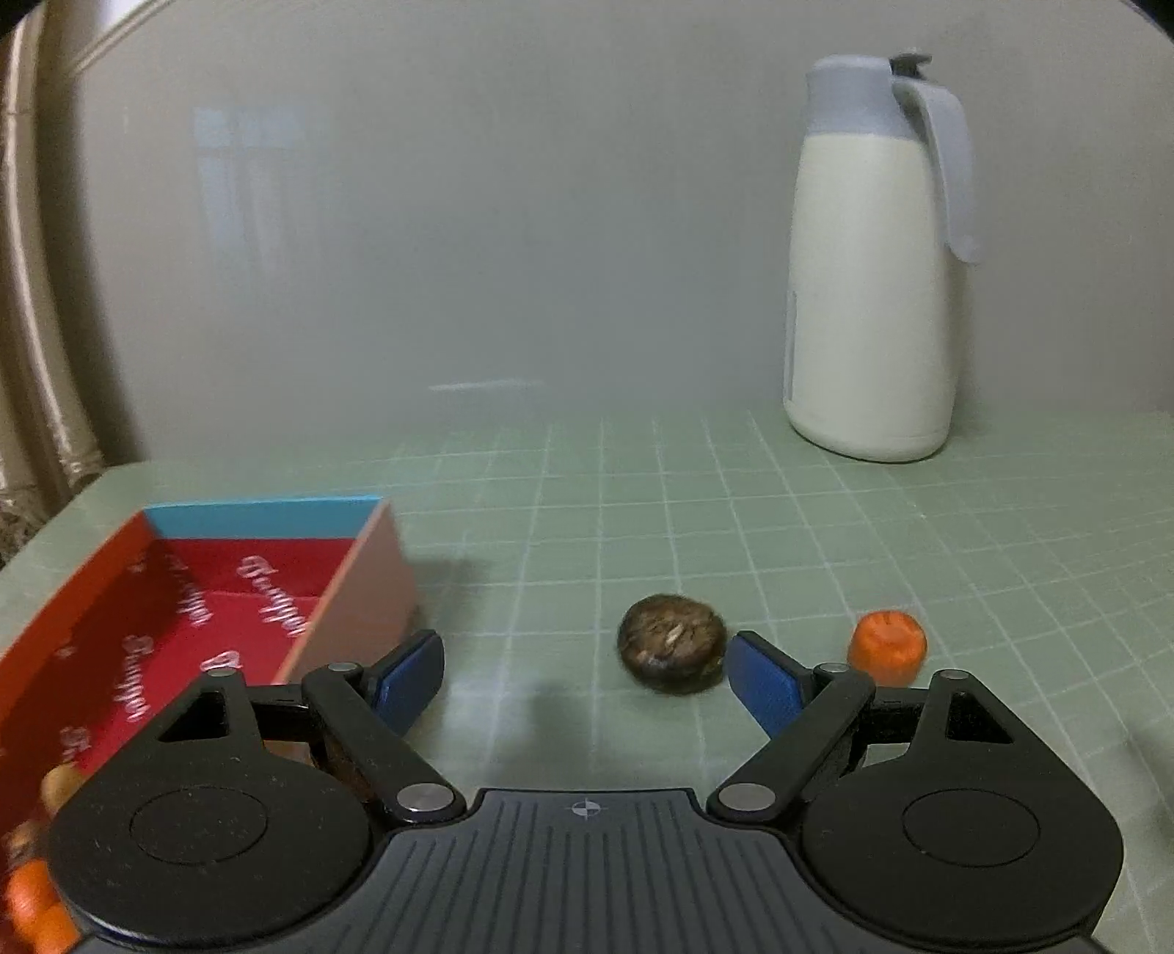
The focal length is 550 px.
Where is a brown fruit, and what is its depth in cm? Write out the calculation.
Location: (672, 654)
Edges: (663, 692), (678, 594)
Size in the image = sqrt((678 - 663)**2 + (692 - 594)**2) = 99 px
Actual size ~ 3.7 cm
Depth = focal length * actual size / size in the image = 550 * 3.7 / 99 = 20.6 cm
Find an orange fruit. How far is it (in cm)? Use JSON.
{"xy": [886, 646], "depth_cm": 17.2}
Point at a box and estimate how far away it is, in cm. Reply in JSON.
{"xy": [221, 588], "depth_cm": 25.6}
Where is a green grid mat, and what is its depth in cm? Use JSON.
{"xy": [808, 529], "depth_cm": 27.7}
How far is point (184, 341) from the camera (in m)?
0.450
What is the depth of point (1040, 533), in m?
0.242
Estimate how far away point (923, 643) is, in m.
0.171
